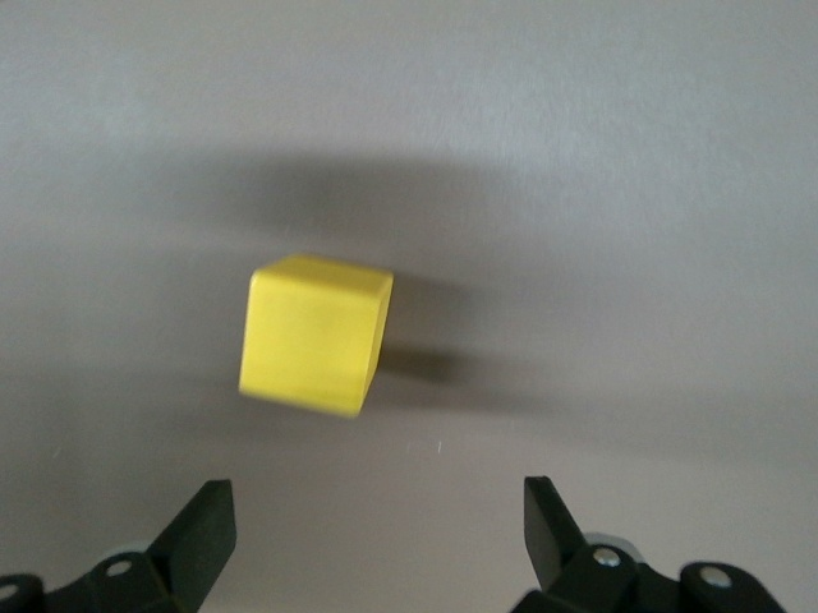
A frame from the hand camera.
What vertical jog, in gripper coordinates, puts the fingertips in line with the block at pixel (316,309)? up by 56 mm
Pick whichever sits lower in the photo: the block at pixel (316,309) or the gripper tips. the gripper tips
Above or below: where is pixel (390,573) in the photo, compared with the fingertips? below
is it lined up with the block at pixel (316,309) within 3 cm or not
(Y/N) N
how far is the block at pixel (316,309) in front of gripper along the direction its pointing around 35 mm
